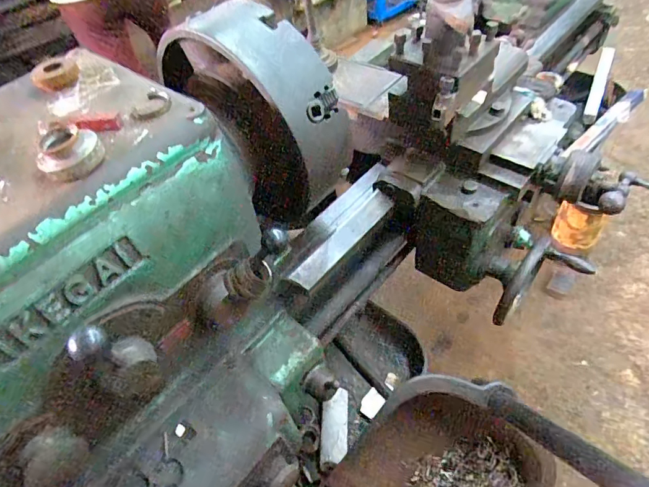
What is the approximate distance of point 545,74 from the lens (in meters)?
0.88

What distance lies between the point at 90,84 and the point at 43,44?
1925mm

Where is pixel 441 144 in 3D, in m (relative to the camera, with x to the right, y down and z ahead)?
(0.190, -0.161, 0.717)

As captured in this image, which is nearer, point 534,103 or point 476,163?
point 476,163

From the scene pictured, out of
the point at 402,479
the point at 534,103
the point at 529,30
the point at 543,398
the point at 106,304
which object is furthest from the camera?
the point at 543,398

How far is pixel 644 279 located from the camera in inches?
55.92

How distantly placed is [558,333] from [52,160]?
1381mm

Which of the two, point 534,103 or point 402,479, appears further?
point 534,103

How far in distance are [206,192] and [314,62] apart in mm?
202

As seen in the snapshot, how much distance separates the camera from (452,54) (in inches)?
23.88

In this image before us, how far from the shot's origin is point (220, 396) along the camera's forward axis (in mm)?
615

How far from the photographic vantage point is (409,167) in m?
0.74

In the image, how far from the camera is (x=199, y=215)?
48.7 centimetres

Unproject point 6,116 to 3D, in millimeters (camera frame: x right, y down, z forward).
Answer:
(-348, -139, 482)

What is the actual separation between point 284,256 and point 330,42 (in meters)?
2.25

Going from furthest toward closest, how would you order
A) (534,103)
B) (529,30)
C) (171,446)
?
(529,30) > (534,103) > (171,446)

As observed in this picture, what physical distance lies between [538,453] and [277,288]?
1.456ft

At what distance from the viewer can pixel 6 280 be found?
1.201ft

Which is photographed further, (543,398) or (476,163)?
(543,398)

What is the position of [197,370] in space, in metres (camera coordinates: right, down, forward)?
(-0.175, 0.175, 0.610)

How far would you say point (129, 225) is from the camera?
16.84 inches

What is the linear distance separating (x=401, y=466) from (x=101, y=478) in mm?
402

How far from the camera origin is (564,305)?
138.4 centimetres
